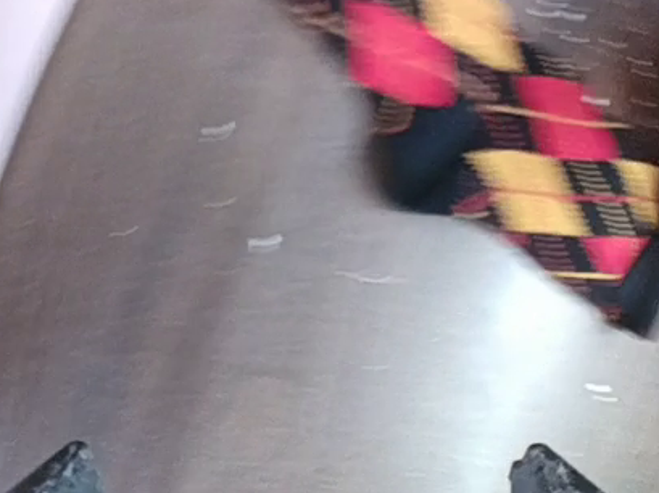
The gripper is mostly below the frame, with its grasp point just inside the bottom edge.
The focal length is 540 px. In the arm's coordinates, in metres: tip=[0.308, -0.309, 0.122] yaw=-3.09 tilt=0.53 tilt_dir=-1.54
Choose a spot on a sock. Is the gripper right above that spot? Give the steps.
Sock: pixel (492, 136)
Where the gripper would land: (303, 365)
Error right in the image ≈ 0.077 m
Error up in the image ≈ 0.090 m
Image right, in the arm's axes = (cos(yaw), sin(yaw)) = (cos(-3.09), sin(-3.09)) = (-0.999, -0.052)
Image up, in the arm's axes = (-sin(yaw), cos(yaw)) = (0.052, -0.999)
Move = error right × image right + error up × image up = 0.077 × (-0.999, -0.052) + 0.090 × (0.052, -0.999) = (-0.072, -0.094) m
New position = tip + move = (0.308, -0.309) + (-0.072, -0.094) = (0.236, -0.403) m
Distance to move = √((-0.072)² + (-0.094)²) = 0.118 m
Lined up (within 0.02 m)? 0.118 ≥ 0.02, so no
